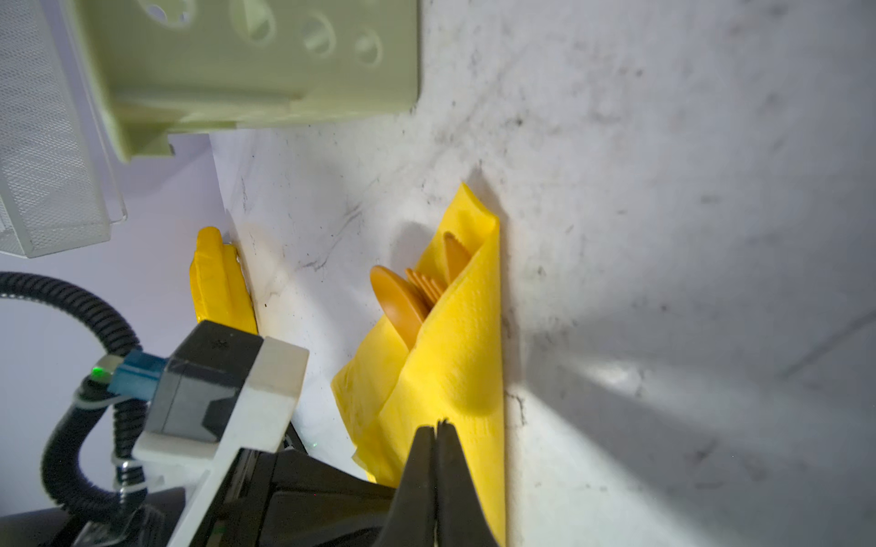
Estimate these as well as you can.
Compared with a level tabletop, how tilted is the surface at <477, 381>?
47 degrees

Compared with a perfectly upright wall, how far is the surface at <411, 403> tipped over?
81 degrees

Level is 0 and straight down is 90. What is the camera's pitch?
39 degrees

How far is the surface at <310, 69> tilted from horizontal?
84 degrees

